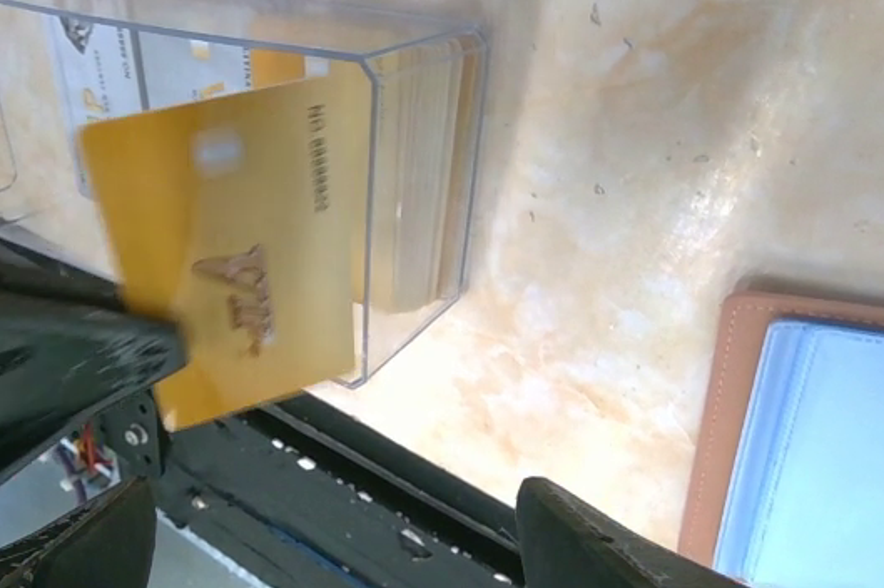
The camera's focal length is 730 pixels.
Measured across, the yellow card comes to 0.06 metres.
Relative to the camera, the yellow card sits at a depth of 0.16 metres.
